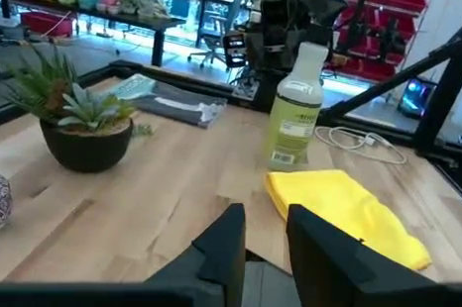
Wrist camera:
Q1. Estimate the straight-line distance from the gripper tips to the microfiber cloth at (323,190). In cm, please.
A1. about 36.9cm

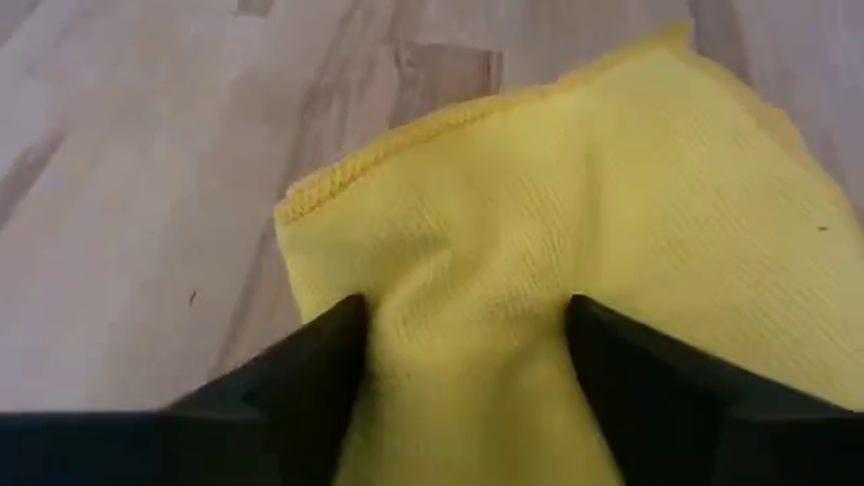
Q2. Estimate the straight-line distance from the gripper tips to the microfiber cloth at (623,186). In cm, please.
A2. about 5.3cm

